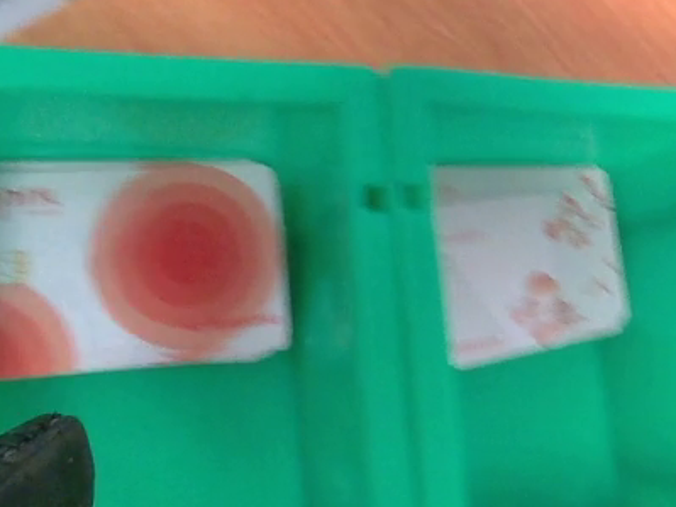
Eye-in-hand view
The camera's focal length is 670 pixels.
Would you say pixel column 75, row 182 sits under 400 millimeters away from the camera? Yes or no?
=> yes
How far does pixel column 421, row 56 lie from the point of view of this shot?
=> 26.1 centimeters
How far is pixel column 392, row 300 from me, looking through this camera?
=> 15.8 centimeters
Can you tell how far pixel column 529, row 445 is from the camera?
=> 24.2 centimeters
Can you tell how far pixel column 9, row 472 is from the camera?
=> 8.1 centimeters
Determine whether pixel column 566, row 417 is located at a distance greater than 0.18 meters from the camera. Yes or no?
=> yes
